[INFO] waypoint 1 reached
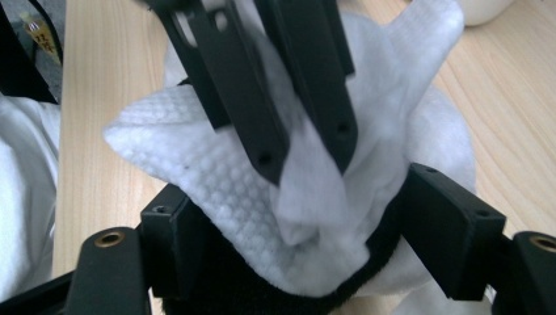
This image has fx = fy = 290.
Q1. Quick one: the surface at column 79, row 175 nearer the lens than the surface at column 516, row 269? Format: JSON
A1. {"result": false}

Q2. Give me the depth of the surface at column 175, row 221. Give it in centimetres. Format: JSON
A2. {"result_cm": 6.9}

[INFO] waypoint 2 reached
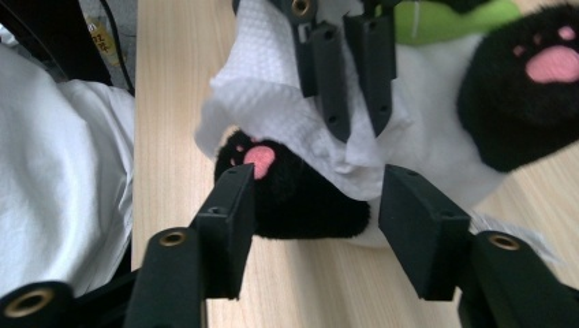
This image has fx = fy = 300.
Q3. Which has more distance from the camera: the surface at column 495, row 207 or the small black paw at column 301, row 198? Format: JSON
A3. {"result": "surface at column 495, row 207"}

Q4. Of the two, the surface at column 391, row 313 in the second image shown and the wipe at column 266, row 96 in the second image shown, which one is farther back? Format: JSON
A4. {"result": "surface at column 391, row 313 in the second image shown"}

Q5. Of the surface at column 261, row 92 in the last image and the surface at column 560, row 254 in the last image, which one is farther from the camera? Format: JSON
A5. {"result": "surface at column 560, row 254 in the last image"}

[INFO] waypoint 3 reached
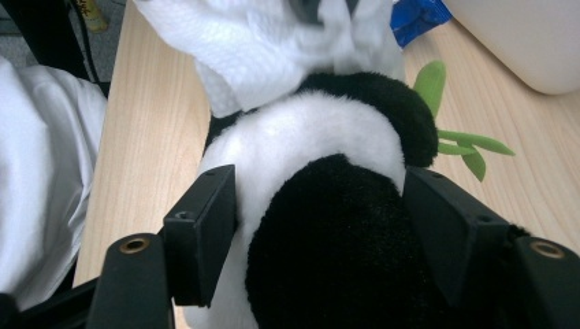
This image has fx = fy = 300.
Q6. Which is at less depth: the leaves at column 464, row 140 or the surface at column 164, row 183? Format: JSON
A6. {"result": "surface at column 164, row 183"}

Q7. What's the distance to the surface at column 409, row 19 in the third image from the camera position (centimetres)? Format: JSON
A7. {"result_cm": 26.7}

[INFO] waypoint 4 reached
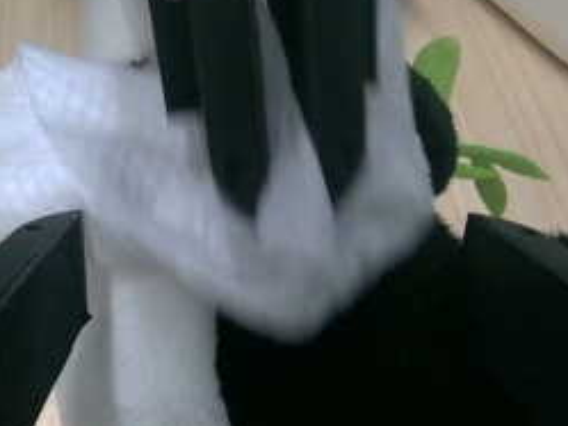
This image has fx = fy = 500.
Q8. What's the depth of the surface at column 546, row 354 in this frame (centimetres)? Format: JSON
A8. {"result_cm": 7.2}

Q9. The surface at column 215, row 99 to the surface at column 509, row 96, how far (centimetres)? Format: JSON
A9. {"result_cm": 29.7}

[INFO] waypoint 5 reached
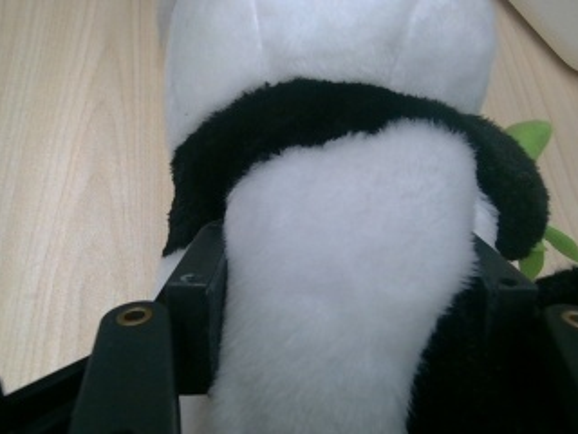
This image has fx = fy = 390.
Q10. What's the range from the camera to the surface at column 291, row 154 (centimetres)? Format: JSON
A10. {"result_cm": 8.3}

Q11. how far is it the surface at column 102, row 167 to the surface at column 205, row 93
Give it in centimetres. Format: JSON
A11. {"result_cm": 12.8}

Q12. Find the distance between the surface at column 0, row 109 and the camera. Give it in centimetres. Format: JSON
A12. {"result_cm": 19.8}

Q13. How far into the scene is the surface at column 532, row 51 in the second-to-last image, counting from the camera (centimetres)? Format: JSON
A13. {"result_cm": 34.4}

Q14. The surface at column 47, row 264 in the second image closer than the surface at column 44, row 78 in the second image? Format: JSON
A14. {"result": true}

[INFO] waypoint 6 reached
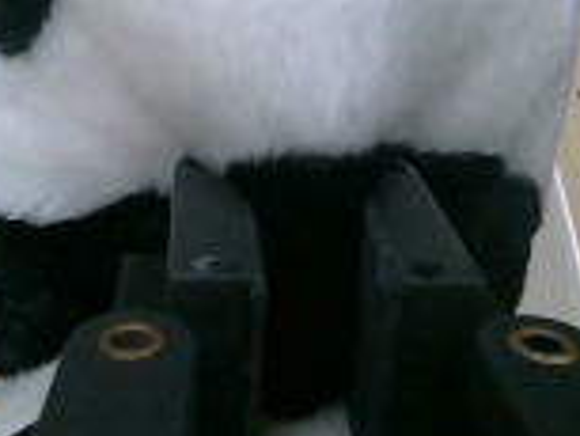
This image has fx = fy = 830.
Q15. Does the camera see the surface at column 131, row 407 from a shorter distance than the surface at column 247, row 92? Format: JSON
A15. {"result": true}

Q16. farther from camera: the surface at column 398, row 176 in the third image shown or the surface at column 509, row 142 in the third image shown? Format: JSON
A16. {"result": "surface at column 509, row 142 in the third image shown"}

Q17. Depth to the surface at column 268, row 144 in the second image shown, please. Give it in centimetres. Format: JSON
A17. {"result_cm": 11.3}

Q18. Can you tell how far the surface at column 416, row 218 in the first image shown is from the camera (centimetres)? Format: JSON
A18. {"result_cm": 8.9}

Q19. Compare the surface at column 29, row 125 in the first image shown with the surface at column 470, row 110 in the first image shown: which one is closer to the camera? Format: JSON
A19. {"result": "surface at column 470, row 110 in the first image shown"}

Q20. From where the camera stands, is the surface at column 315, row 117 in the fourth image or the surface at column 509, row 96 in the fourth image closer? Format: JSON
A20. {"result": "surface at column 315, row 117 in the fourth image"}

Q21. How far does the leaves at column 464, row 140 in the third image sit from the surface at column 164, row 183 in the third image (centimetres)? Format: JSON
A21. {"result_cm": 25.9}

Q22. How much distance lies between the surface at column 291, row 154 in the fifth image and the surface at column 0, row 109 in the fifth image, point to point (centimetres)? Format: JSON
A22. {"result_cm": 19.1}

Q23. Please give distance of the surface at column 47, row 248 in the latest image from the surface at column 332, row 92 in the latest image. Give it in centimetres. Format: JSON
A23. {"result_cm": 4.5}

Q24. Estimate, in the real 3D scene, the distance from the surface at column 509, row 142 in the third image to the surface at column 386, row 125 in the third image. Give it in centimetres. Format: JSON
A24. {"result_cm": 23.1}

